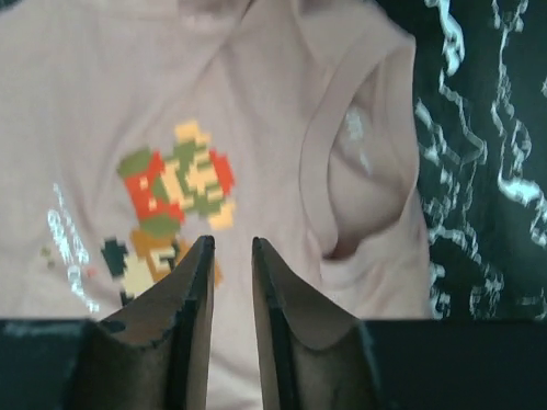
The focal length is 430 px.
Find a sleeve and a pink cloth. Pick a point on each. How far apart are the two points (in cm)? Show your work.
Sleeve: pixel (377, 271), depth ~ 35.2 cm
Pink cloth: pixel (196, 84), depth ~ 34.3 cm
Difference in the image plane ~ 21.1 cm
Depth difference = 35.2 - 34.3 = 0.9 cm
Straight-line distance = sqrt(difference in the image plane**2 + depth difference**2) = sqrt(21.1**2 + 0.9**2) = 21.1 cm
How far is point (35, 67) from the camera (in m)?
0.367
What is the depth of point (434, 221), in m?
0.341
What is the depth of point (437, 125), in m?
0.319
